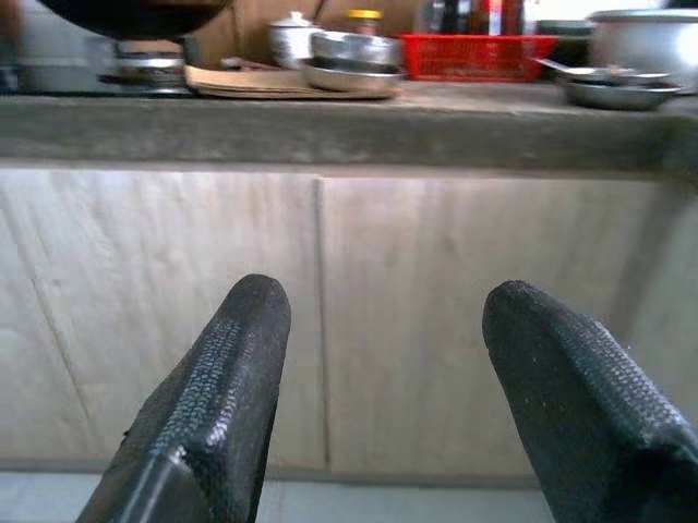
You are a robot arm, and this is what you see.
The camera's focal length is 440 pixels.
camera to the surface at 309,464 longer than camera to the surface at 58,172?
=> Yes
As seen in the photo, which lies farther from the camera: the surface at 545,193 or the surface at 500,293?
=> The surface at 545,193
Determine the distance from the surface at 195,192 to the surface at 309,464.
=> 60.2 cm
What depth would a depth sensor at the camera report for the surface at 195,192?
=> 62.2 cm
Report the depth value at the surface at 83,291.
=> 71.1 cm
